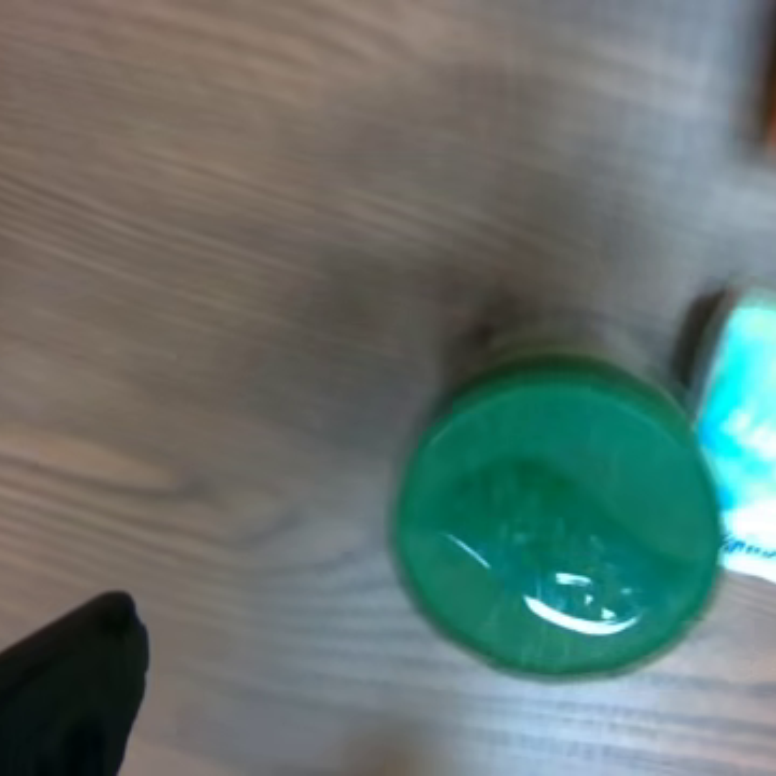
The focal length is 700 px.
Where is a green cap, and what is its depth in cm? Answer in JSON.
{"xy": [555, 509], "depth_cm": 13.5}
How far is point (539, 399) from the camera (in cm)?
13.2
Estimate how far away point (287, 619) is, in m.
0.25
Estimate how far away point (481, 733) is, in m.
0.25
